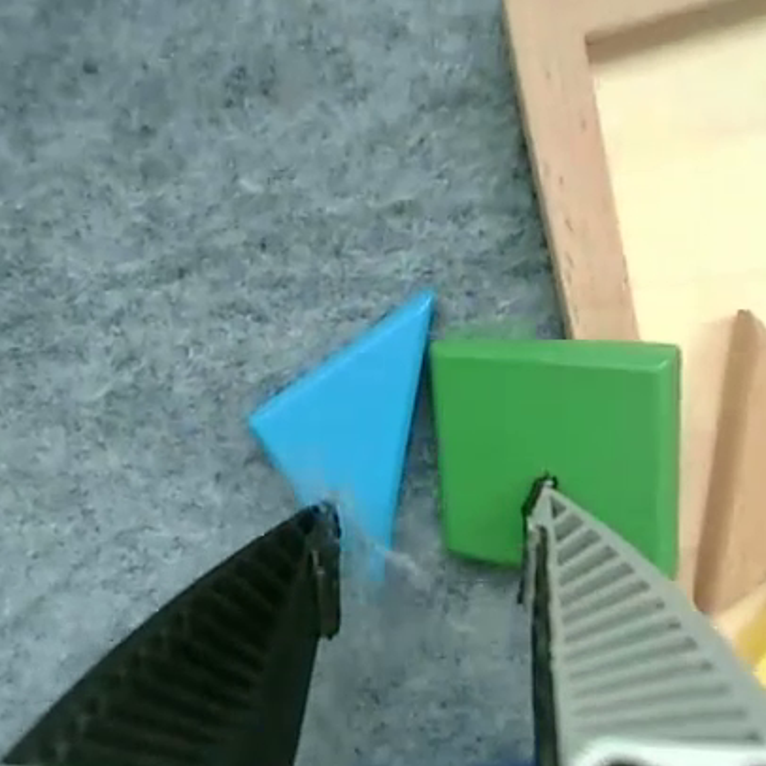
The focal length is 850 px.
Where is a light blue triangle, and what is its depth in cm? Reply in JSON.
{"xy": [349, 419], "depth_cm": 12.9}
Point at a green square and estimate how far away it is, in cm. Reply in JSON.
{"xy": [555, 440], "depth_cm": 12.2}
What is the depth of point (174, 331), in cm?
13.6
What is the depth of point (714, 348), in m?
0.13
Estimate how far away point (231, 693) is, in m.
0.09
